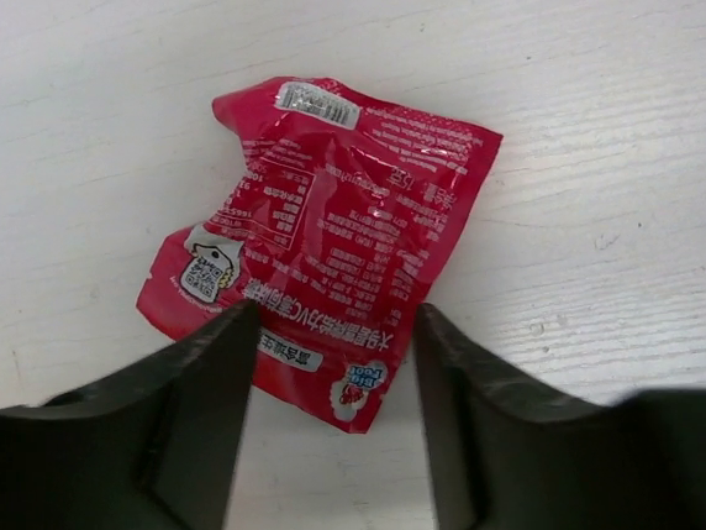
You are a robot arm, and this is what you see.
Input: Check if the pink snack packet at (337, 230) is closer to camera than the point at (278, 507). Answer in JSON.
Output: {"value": true}
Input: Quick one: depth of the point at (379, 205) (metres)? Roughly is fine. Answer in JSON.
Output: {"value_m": 0.13}
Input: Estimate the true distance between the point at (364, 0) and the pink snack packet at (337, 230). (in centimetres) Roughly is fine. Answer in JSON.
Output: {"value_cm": 7}
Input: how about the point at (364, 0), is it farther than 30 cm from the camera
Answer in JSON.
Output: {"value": false}
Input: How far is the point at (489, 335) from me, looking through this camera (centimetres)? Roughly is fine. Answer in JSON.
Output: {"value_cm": 15}
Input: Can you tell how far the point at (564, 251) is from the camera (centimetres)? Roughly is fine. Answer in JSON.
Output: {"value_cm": 14}
